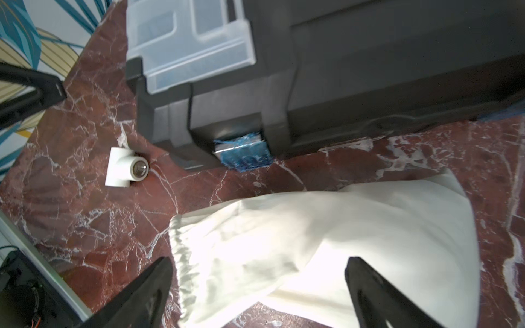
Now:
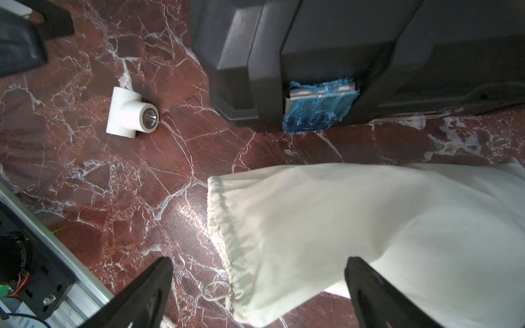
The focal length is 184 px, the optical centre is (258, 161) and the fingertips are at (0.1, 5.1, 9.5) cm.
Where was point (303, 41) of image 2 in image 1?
[202, 120]
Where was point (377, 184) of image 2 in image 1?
[299, 209]
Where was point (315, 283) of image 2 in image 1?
[243, 299]
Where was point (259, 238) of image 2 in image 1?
[204, 264]
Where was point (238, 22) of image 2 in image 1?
[157, 115]
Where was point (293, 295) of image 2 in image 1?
[223, 313]
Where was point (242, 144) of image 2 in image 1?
[217, 181]
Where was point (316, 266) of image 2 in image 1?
[245, 284]
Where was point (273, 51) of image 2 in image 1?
[183, 128]
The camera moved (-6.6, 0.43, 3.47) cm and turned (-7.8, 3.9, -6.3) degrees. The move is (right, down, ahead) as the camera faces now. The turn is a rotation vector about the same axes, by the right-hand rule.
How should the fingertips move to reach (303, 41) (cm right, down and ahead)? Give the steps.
Same point in image 1: (202, 120)
Lens distortion: small
Corrected for the turn = (202, 120) rotated by (7.8, -3.9, 6.3) degrees = (192, 84)
Disparity in x = 192 - 303 = -111 px
Pixels from centre = 192 - 258 = -66 px
Depth = (focal length × move right - pixels from centre × move ahead) / disparity = (184 × (-6.6) - (-66) × 3.47) / (-111) = (-1214.4 - (-229.02)) / (-111) = -985.38 / (-111) = 8.9 cm
Right of the camera ≈ 2.2 cm
Down from the camera ≈ -5.4 cm
Offset = (right, down, depth) - fingertips = (2.2, -5.4, 8.9) - (0.1, 5.1, 9.5) = (2.1, -10.5, -0.6) cm
Between the fingers? no
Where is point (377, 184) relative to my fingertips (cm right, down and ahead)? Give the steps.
Same point in image 1: (299, 209)
Lens distortion: small
Corrected for the turn = (299, 209) rotated by (7.8, -3.9, 6.3) degrees = (281, 186)
Disparity in x = 281 - 377 = -96 px
Pixels from centre = 281 - 258 = 23 px
Depth = (focal length × move right - pixels from centre × move ahead) / disparity = (184 × (-6.6) - 23 × 3.47) / (-96) = (-1214.4 - 79.81) / (-96) = -1294.21 / (-96) = 13.5 cm
Right of the camera = (x - centre x) × depth / focal length = (377 - 258) × 13.5 / 184 = 8.7 cm
Down from the camera = (y - centre y) × depth / focal length = (184 - 161) × 13.5 / 184 = 1.7 cm
Offset = (right, down, depth) - fingertips = (8.7, 1.7, 13.5) - (0.1, 5.1, 9.5) = (8.6, -3.4, 4.0) cm
Between the fingers? no
